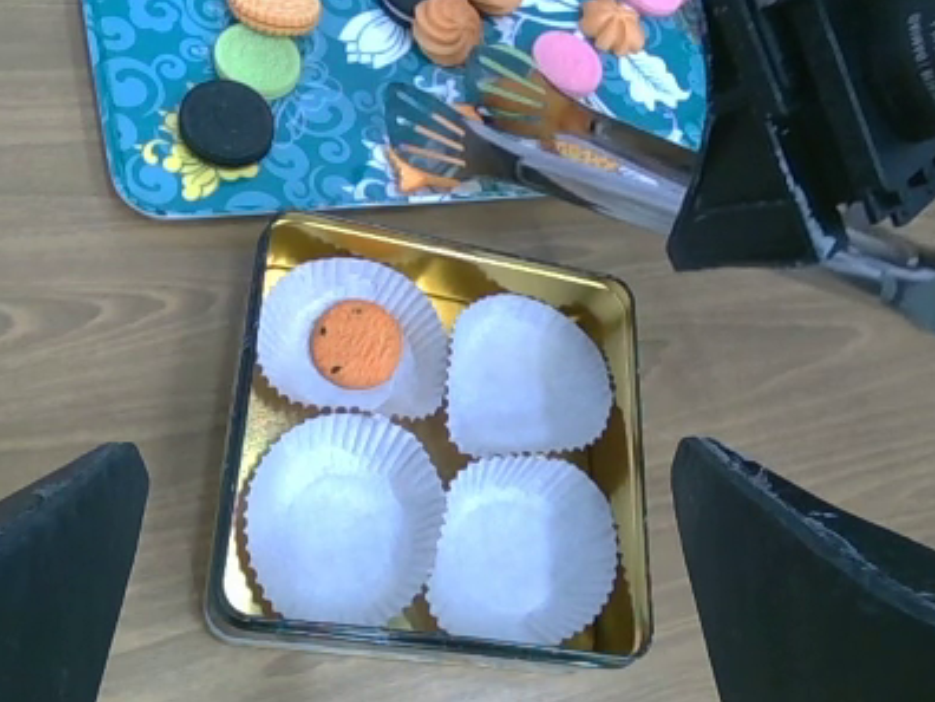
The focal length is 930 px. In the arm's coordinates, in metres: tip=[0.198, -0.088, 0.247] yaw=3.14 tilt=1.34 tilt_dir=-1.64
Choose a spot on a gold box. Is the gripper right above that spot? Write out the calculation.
Gold box: at (459, 275)
Where the gripper would land: (239, 661)
Gap right in the picture ≈ 0.086 m
Gap up in the picture ≈ 0.171 m
Picture right, in the arm's axes = (cos(yaw), sin(yaw)) = (cos(3.14), sin(3.14)) = (-1.000, 0.002)
Picture up, in the arm's axes = (-sin(yaw), cos(yaw)) = (-0.002, -1.000)
Move = gap right × picture right + gap up × picture up = 0.086 × (-1.000, 0.002) + 0.171 × (-0.002, -1.000) = (-0.086, -0.171) m
Goal = tip + move = (0.198, -0.088) + (-0.086, -0.171) = (0.112, -0.259) m
Distance to move = √((-0.086)² + (-0.171)²) = 0.191 m
Lined up (within 0.02 m)? 0.191 ≥ 0.02, so no
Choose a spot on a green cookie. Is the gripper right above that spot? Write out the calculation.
Green cookie: at (263, 62)
Where the gripper would land: (239, 661)
Gap right in the picture ≈ -0.011 m, ignoring height (the point only appears right of the landing spot because of the viewpoint)
Gap up in the picture ≈ 0.286 m
Picture right, in the arm's axes = (cos(yaw), sin(yaw)) = (cos(3.14), sin(3.14)) = (-1.000, 0.002)
Picture up, in the arm's axes = (-sin(yaw), cos(yaw)) = (-0.002, -1.000)
Move = gap right × picture right + gap up × picture up = -0.011 × (-1.000, 0.002) + 0.286 × (-0.002, -1.000) = (0.010, -0.286) m
Goal = tip + move = (0.198, -0.088) + (0.010, -0.286) = (0.208, -0.374) m
Distance to move = √(0.010² + (-0.286)²) = 0.286 m
Lined up (within 0.02 m)? 0.286 ≥ 0.02, so no
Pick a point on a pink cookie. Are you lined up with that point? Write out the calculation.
Pink cookie: at (567, 62)
Where the gripper would land: (239, 661)
Gap right in the picture ≈ 0.161 m
Gap up in the picture ≈ 0.333 m
Picture right, in the arm's axes = (cos(yaw), sin(yaw)) = (cos(3.14), sin(3.14)) = (-1.000, 0.002)
Picture up, in the arm's axes = (-sin(yaw), cos(yaw)) = (-0.002, -1.000)
Move = gap right × picture right + gap up × picture up = 0.161 × (-1.000, 0.002) + 0.333 × (-0.002, -1.000) = (-0.162, -0.333) m
Goal = tip + move = (0.198, -0.088) + (-0.162, -0.333) = (0.036, -0.421) m
Distance to move = √((-0.162)² + (-0.333)²) = 0.370 m
Lined up (within 0.02 m)? 0.370 ≥ 0.02, so no
